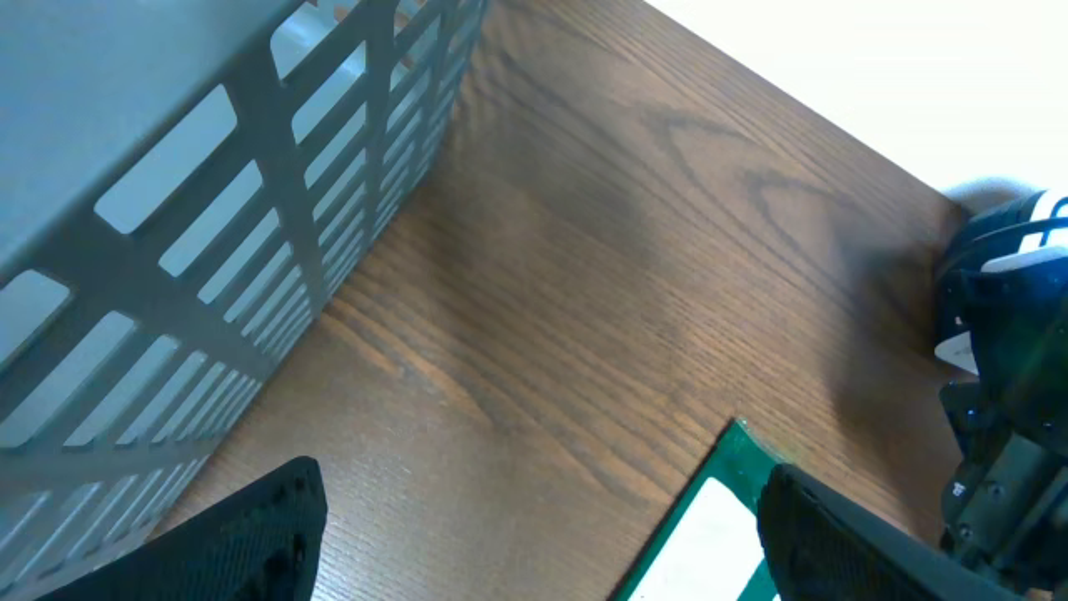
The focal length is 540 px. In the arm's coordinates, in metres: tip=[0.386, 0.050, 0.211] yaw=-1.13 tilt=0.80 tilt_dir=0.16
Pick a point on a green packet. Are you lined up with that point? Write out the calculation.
Green packet: at (698, 561)
Going straight down, the gripper lands at: (427, 479)
Offset right in the picture ≈ 0.160 m
Offset up in the picture ≈ -0.047 m
Picture right, in the arm's axes = (cos(yaw), sin(yaw)) = (cos(-1.13), sin(-1.13)) = (0.427, -0.904)
Picture up, in the arm's axes = (-sin(yaw), cos(yaw)) = (0.904, 0.427)
Move = offset right · picture right + offset up · picture up = 0.160 · (0.427, -0.904) + (-0.047) · (0.904, 0.427) = (0.026, -0.165) m
Goal = tip + move = (0.386, 0.050) + (0.026, -0.165) = (0.412, -0.115) m
Length of the move = √(0.026² + (-0.165)²) = 0.167 m
Lined up (within 0.02 m)? 0.167 ≥ 0.02, so no
